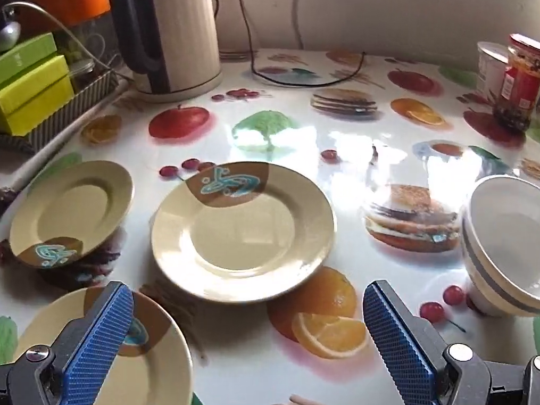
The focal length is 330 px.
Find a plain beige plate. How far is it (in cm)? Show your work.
Position in the image: (241, 232)
Edges: (151, 232), (334, 232)
Size in pixels = 334 - 151 = 183 px
Physical size: about 14.7 cm
Distance from the camera = focal length * physical size / size in pixels = 330 * 14.7 / 183 = 26.5 cm
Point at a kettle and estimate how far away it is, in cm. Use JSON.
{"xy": [162, 9], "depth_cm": 38.0}
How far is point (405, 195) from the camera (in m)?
0.289
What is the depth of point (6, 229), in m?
0.308
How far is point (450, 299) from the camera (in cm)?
20.5
